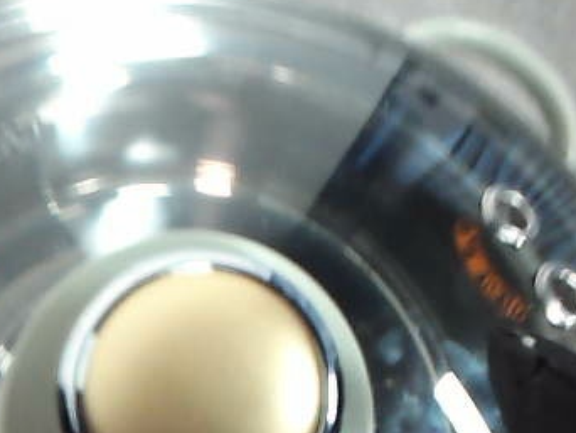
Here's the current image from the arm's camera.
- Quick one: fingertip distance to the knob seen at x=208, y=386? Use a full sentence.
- The Euclidean distance from the gripper fingertips to the knob seen at x=208, y=386 is 0.4 in.
